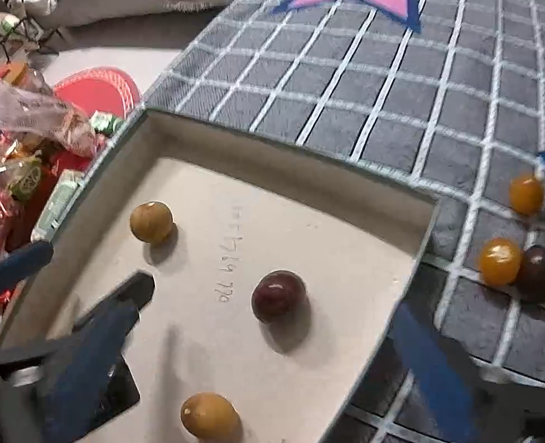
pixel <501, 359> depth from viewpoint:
13 centimeters
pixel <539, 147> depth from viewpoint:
17 centimeters
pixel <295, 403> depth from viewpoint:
15 centimeters
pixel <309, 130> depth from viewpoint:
22 centimeters
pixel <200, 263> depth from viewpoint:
20 centimeters
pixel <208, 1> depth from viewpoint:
106 centimeters
